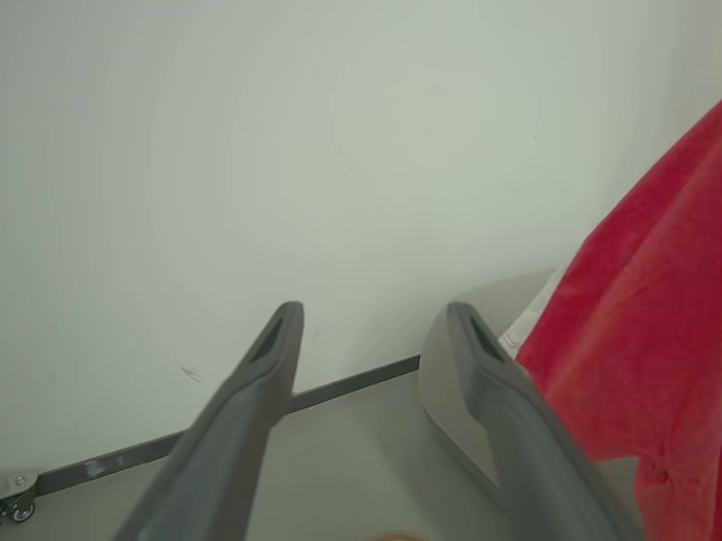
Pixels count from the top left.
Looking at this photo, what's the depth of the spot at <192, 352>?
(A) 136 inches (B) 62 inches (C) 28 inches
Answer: (C) 28 inches
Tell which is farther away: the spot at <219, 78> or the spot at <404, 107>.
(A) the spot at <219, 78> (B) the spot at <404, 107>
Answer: (B) the spot at <404, 107>
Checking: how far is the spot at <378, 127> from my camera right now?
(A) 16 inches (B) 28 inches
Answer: (B) 28 inches
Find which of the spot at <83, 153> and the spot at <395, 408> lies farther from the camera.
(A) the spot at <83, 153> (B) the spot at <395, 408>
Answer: (B) the spot at <395, 408>
